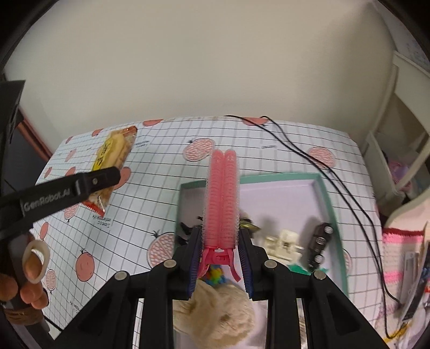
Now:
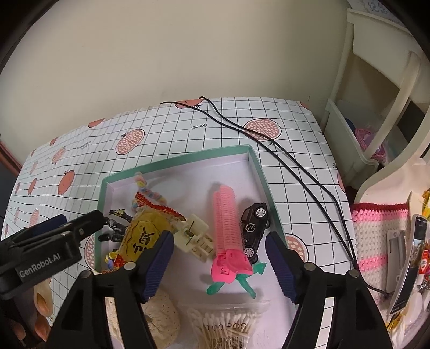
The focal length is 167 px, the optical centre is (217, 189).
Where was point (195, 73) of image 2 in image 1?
[260, 92]
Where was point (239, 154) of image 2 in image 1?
[307, 180]
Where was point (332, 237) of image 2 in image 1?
[368, 253]
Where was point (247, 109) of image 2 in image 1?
[308, 136]
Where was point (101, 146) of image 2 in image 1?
[164, 148]
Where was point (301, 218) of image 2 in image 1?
[349, 236]
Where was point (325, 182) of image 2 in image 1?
[366, 209]
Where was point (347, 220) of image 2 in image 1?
[379, 240]
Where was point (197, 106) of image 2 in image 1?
[264, 126]
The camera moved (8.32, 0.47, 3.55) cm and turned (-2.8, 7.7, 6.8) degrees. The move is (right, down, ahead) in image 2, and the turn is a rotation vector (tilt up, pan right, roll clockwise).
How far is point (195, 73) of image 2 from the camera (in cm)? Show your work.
Same point in image 1: (260, 92)
Lens distortion: too large to triangulate
Depth ≈ 32.0 cm
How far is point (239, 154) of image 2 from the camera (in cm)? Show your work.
Same point in image 1: (307, 180)
Lens distortion: too large to triangulate
Depth ≈ 22.8 cm
